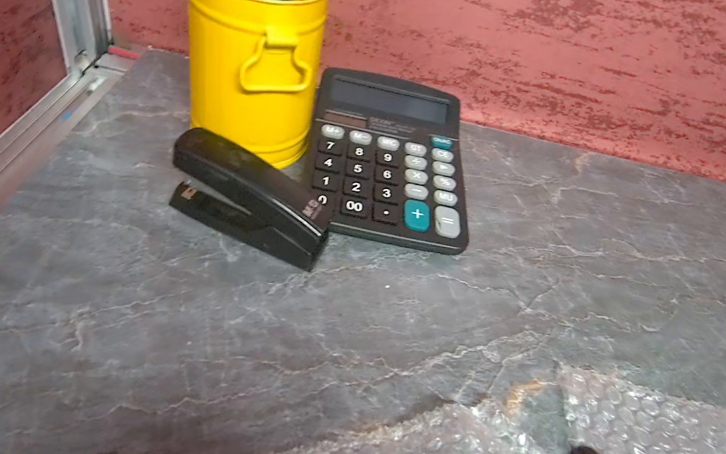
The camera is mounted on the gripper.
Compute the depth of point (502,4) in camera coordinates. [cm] 41 cm
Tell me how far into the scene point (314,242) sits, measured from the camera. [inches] 10 in
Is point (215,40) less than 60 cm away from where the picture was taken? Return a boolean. true
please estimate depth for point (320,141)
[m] 0.33 m
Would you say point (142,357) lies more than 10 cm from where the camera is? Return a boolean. true
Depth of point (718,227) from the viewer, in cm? 41 cm
